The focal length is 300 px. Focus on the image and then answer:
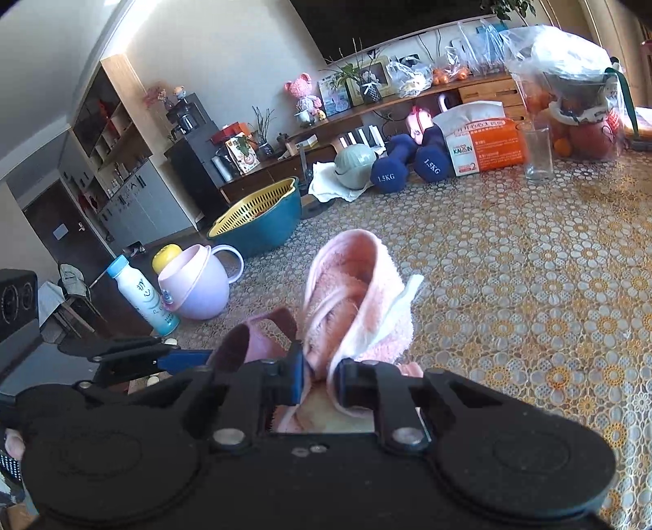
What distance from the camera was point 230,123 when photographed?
92.39 inches

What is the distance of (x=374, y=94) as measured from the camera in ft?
5.250

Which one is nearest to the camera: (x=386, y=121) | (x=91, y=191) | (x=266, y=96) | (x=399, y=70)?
(x=399, y=70)

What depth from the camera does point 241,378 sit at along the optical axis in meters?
0.081

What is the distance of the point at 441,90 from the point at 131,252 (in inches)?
184.40

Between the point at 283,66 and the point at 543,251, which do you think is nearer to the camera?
the point at 543,251

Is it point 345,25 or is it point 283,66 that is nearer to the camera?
point 345,25

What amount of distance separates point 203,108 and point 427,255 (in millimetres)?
2772

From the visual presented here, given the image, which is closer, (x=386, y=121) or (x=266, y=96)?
(x=386, y=121)

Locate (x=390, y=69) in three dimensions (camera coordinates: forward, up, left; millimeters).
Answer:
(1269, 1081, -358)

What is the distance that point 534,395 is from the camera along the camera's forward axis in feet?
0.534

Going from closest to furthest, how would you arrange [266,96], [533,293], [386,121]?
[533,293]
[386,121]
[266,96]

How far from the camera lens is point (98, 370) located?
13.6cm

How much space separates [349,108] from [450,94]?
2.390ft

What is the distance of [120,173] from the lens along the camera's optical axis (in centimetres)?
331.2

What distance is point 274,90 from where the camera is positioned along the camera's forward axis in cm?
198.7

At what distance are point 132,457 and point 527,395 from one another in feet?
0.737

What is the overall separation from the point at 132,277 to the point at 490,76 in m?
1.715

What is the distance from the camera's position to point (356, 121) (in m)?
1.776

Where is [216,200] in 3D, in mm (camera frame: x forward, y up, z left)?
(2600, 709, 961)

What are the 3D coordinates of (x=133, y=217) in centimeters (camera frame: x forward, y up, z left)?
(352.2, 82.6, 256.6)

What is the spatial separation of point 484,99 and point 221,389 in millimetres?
1689

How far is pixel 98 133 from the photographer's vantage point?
2.775 m
